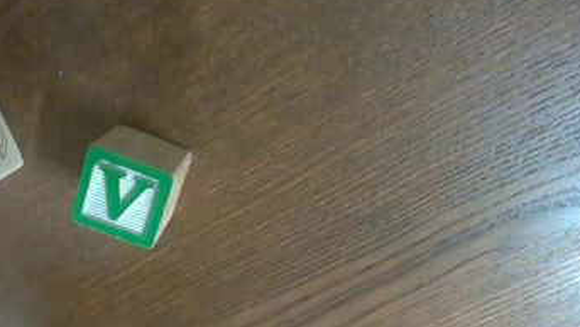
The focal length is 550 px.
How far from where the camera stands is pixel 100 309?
23.2 centimetres

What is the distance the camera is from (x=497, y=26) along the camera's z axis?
0.193 meters

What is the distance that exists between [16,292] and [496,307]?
20.5 centimetres

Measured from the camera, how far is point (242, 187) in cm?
21.4

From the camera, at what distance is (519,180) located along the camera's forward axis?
0.687ft

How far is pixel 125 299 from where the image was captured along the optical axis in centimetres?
23.0

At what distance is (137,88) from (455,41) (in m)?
0.115

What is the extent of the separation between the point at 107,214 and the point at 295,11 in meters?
0.095

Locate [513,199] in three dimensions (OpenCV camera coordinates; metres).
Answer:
(0.086, 0.014, 0.211)

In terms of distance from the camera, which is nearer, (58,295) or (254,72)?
(254,72)

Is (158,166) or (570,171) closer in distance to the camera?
(158,166)

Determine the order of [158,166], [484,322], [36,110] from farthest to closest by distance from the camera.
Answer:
[484,322]
[36,110]
[158,166]

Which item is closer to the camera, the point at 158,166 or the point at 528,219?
the point at 158,166

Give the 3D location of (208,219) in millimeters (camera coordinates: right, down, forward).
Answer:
(-32, 23, 218)

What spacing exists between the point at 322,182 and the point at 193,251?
0.197 ft

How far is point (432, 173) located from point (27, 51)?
15.5 cm

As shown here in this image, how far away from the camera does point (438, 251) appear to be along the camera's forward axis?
0.219 metres

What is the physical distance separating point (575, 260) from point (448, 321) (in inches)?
2.22

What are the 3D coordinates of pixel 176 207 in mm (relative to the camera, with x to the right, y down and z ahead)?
(-45, 18, 217)

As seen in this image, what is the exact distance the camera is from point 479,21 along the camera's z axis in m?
0.193

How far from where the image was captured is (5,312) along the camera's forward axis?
23.4 cm

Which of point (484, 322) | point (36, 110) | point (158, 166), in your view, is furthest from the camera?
point (484, 322)

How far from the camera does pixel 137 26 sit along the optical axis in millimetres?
197
